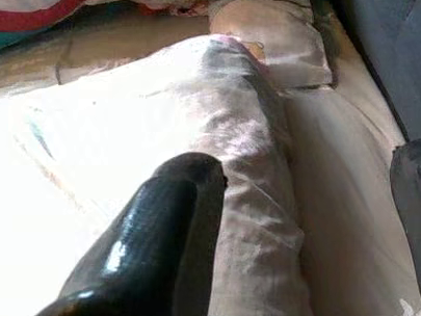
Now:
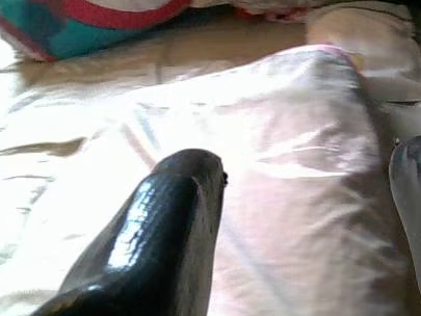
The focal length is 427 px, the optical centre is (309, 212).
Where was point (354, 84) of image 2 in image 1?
[247, 71]
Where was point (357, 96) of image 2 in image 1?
[248, 82]
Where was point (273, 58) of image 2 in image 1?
[166, 51]
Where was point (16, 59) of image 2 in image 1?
out of view
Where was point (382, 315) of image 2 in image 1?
[267, 285]
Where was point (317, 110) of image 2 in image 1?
[207, 99]
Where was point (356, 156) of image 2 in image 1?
[245, 140]
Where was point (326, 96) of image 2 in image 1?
[217, 84]
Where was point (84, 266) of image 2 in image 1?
on the gripper
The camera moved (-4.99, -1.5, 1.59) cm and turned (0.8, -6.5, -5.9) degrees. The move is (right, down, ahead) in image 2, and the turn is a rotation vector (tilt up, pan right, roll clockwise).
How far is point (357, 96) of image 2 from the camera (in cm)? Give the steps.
In image 1: (248, 82)
Lens distortion: small
With the camera's turn undone = (248, 82) rotated by (-0.8, 6.5, 5.9) degrees = (310, 86)
Disparity in x = 310 - 357 = -47 px
Pixels from centre = 310 - 309 = 1 px
Depth = (focal length * move right - pixels from centre * move ahead) / disparity = (427 * (-4.99) - 1 * 1.59) / (-47) = (-2130.73 - 1.59) / (-47) = -2132.32 / (-47) = 45.4 cm
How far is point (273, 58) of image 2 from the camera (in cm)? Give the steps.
In image 1: (166, 51)
Lens distortion: small
With the camera's turn undone = (166, 51) rotated by (-0.8, 6.5, 5.9) degrees = (235, 51)
Disparity in x = 235 - 273 = -38 px
Pixels from centre = 235 - 309 = -74 px
Depth = (focal length * move right - pixels from centre * move ahead) / disparity = (427 * (-4.99) - (-74) * 1.59) / (-38) = (-2130.73 - (-117.66)) / (-38) = -2013.07 / (-38) = 53.0 cm
